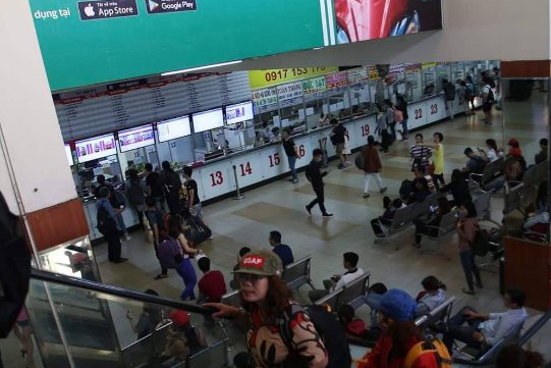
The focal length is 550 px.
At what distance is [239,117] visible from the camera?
15141 millimetres

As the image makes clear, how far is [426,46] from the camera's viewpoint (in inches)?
309

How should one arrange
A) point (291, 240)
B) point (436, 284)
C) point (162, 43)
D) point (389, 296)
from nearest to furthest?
point (389, 296), point (162, 43), point (436, 284), point (291, 240)

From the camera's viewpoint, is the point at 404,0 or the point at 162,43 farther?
the point at 404,0

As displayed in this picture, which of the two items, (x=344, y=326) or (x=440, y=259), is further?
(x=440, y=259)

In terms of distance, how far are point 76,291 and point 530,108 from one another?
19.7 ft

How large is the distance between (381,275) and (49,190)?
580 centimetres

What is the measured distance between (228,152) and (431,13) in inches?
312

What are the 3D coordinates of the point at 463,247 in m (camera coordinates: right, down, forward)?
(2.73, 0.91, 7.73)

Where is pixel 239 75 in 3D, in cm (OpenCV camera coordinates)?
(-93, -300, 1568)

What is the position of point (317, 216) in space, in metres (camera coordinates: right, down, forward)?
(0.93, 0.71, 11.91)

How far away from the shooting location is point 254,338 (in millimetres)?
2884

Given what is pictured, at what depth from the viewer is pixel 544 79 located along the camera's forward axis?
6.37 metres

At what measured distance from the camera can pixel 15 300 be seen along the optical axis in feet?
6.03

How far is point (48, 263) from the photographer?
13.8ft

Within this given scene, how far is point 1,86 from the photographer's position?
12.7 ft

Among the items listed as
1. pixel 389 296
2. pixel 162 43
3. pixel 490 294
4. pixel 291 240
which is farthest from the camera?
pixel 291 240

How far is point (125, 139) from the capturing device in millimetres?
13375

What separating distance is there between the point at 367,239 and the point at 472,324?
14.0 ft

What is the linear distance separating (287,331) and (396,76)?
17.3 meters

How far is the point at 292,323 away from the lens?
2.77 m

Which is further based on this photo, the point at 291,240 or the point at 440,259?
the point at 291,240

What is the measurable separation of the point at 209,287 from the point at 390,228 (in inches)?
161
